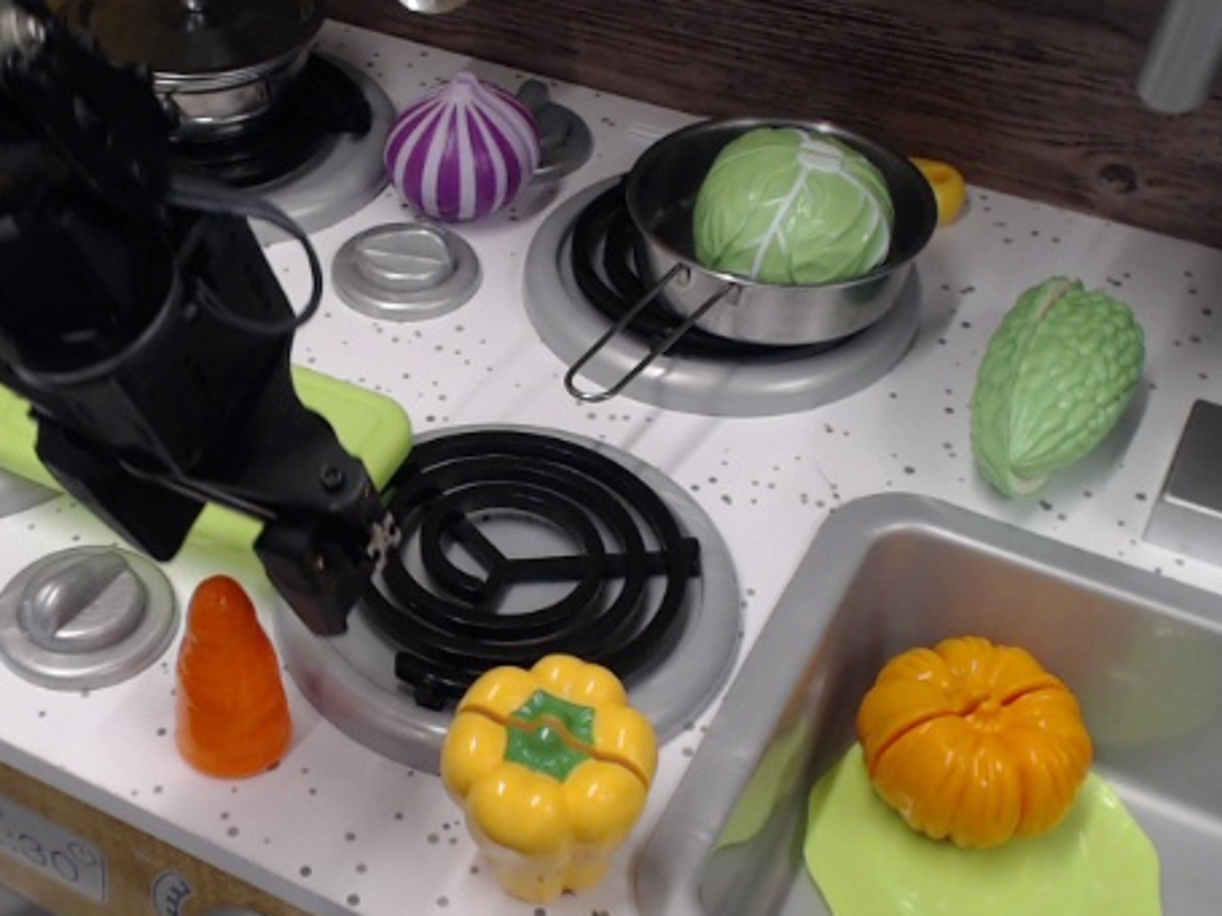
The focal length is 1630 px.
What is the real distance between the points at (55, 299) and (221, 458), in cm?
5.9
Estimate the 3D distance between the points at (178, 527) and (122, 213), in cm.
14.3
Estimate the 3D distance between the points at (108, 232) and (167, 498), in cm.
12.2
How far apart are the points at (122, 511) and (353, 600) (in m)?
0.061
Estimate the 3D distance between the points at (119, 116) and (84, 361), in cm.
4.7
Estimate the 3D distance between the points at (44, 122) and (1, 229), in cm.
3.0
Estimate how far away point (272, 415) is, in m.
0.353
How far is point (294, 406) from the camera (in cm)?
35.3
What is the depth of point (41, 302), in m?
0.308
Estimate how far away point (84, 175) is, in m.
0.279
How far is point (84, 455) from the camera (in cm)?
38.5
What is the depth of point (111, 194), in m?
0.287
